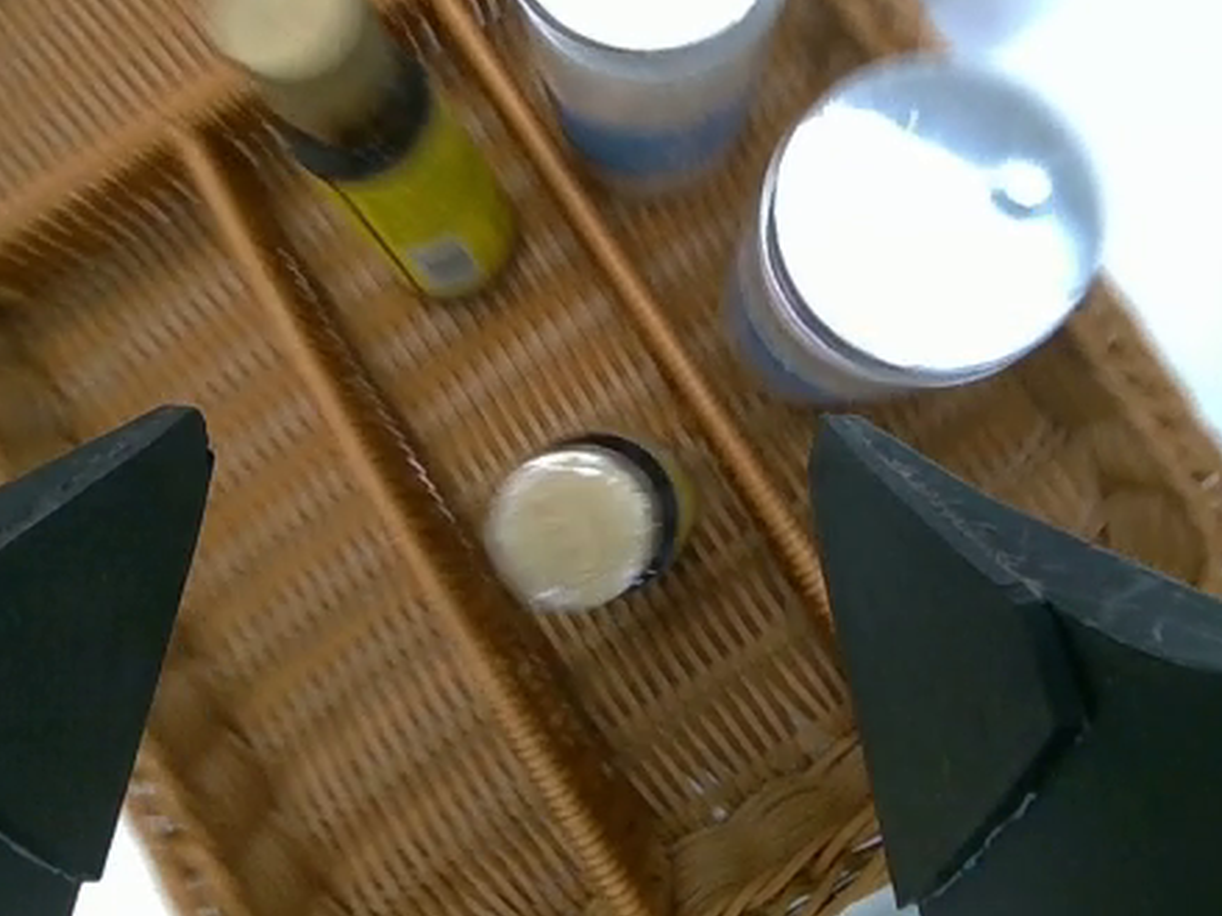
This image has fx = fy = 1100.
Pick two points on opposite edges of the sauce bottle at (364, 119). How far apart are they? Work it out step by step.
True size ≈ 3.5 cm
Edges: (302, 166), (424, 74)
Size in pixels = sqrt((424 - 302)^2 + (166 - 74)^2) = 153 px
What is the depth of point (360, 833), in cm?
33.7
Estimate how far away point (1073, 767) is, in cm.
7.3
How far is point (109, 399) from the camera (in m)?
0.357
